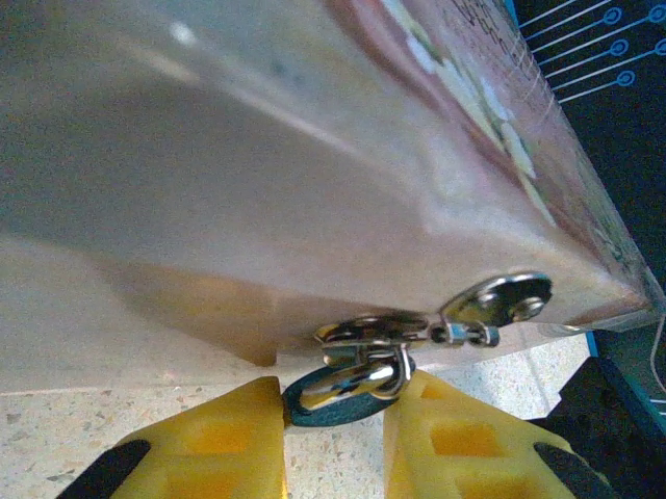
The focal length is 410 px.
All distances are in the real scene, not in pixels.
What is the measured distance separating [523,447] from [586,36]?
0.595 meters

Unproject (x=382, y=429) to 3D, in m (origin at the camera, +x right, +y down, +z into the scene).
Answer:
(0.027, 0.098, 0.219)

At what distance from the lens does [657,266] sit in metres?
0.514

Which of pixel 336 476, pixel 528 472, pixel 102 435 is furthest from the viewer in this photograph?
pixel 336 476

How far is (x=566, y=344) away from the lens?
462 mm

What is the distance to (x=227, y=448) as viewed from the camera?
0.226 feet

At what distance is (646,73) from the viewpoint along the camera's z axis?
47.0 cm

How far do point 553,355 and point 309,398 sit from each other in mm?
430

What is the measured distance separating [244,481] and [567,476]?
0.145 feet

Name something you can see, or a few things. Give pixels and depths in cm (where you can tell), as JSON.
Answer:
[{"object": "pink tin", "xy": [260, 156]}, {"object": "padlock", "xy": [312, 408], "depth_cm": 7.5}, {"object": "metal clasp", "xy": [497, 299]}]

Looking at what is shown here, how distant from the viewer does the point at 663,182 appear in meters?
0.487

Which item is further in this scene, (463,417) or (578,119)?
(578,119)

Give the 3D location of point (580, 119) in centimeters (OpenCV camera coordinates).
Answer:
(32.2, -17.0, 52.3)

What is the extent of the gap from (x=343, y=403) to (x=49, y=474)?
9.7 cm

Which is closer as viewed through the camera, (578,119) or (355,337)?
(355,337)

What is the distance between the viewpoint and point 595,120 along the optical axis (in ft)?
1.680

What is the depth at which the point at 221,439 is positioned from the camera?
0.070 metres

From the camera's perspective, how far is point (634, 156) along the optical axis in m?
0.498
